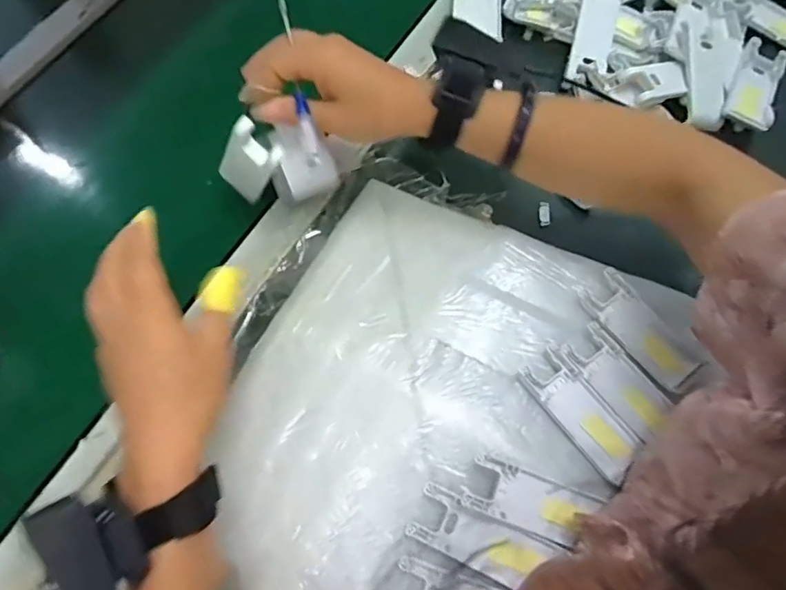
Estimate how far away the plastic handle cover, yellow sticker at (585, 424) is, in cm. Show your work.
Edges: (524, 369), (622, 480)
True size ≈ 11.2 cm
Size in the image = √((622 − 524)² + (480 − 369)²) = 148 px
Focal length ≈ 550 px
Depth = focal length × true size ÷ size in the image = 550 × 11.2 ÷ 148 = 41.6 cm
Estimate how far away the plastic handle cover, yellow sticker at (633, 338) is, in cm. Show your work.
Edges: (580, 291), (679, 393)
True size ≈ 11.3 cm
Size in the image = √((679 − 580)² + (393 − 291)²) = 142 px
Depth = focal length × true size ÷ size in the image = 550 × 11.3 ÷ 142 = 43.8 cm
